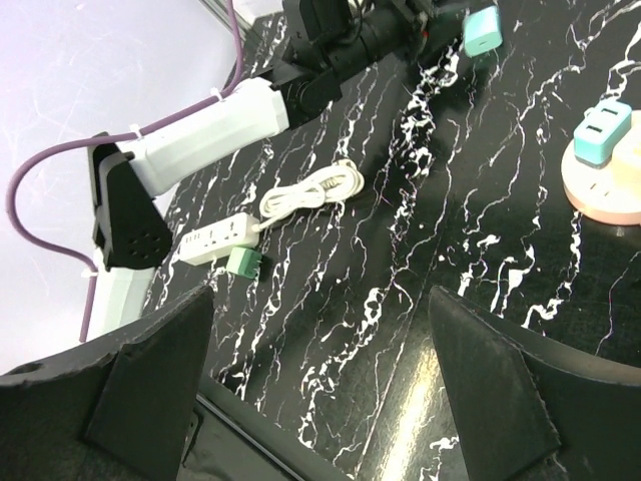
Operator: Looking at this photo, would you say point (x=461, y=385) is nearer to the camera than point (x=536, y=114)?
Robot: Yes
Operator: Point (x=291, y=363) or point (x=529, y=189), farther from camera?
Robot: point (x=291, y=363)
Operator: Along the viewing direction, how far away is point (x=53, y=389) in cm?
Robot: 6.2
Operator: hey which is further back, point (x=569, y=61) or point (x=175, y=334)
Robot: point (x=569, y=61)
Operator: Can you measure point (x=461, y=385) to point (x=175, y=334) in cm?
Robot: 8.4
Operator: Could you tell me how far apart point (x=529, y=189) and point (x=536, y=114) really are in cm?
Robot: 9.3
